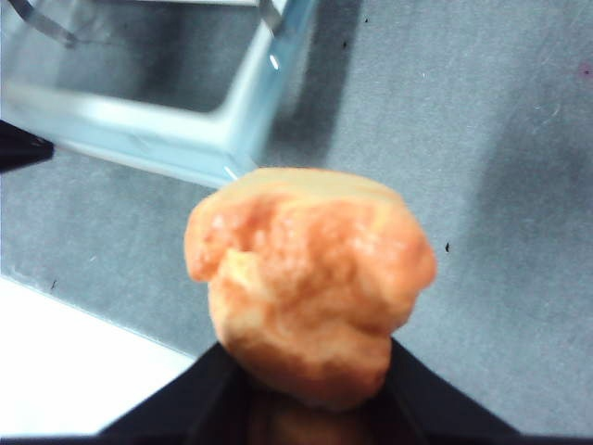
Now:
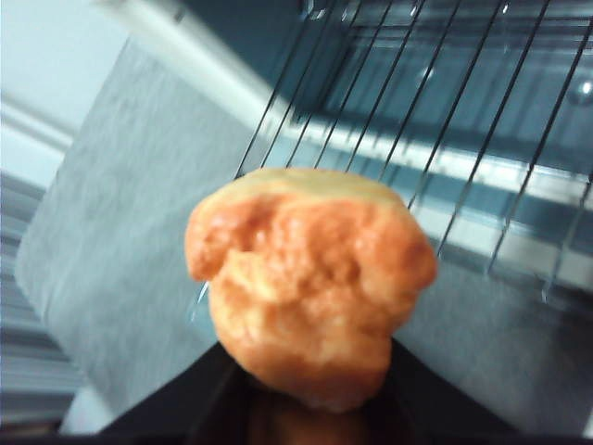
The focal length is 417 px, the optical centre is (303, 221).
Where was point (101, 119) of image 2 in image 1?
out of view
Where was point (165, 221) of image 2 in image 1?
out of view
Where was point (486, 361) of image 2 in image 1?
[222, 99]
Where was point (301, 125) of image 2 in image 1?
out of view
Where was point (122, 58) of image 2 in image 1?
out of view
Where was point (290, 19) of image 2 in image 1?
out of view
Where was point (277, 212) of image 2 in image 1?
moved
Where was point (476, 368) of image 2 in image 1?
[217, 106]
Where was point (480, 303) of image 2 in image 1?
[216, 64]
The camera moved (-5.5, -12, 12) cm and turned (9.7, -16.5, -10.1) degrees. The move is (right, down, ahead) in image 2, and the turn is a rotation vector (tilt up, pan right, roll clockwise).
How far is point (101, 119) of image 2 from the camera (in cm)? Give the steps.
In image 1: out of view, so can't triangulate
Depth by eye ≈ 65.0 cm
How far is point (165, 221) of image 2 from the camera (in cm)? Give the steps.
In image 1: out of view, so can't triangulate
Depth by eye ≈ 46.1 cm
